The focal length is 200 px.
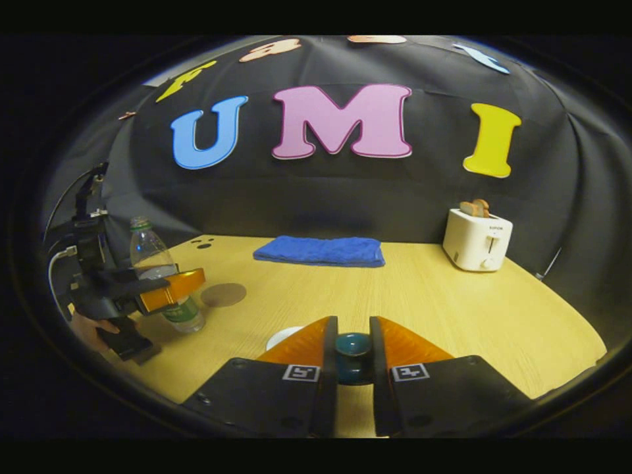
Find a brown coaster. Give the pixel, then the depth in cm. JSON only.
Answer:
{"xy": [223, 295], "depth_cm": 36.2}

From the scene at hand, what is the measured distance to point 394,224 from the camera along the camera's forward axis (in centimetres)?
57.0

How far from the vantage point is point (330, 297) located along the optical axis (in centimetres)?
35.1

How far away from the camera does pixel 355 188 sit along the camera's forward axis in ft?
1.76

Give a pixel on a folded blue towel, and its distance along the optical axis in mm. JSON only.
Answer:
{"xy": [318, 251], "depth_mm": 532}

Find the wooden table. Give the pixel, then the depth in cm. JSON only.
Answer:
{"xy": [455, 309], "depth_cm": 25.9}

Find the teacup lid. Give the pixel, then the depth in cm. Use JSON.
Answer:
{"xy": [353, 353], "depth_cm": 9.2}

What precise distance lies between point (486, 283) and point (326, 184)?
0.52 meters

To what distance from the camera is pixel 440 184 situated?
0.46 m

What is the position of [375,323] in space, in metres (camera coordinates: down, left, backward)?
(0.066, -0.038, -0.118)

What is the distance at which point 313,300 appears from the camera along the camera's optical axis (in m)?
0.34

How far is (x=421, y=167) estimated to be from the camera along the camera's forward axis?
45.4 centimetres

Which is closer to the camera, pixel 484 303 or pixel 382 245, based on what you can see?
pixel 484 303

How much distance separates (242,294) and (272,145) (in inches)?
17.60

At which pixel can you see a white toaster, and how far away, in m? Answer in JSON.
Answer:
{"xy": [476, 239], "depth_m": 0.345}

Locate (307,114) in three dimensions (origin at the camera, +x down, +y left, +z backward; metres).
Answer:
(-0.373, 0.043, -0.430)

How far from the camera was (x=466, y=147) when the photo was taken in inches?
14.69

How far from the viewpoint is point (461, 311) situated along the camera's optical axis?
25.0 cm

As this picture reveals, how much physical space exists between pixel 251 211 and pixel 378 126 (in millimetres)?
494

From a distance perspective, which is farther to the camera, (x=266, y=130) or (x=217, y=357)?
(x=266, y=130)

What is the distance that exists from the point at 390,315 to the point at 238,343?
0.24 meters

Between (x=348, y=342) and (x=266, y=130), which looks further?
(x=266, y=130)
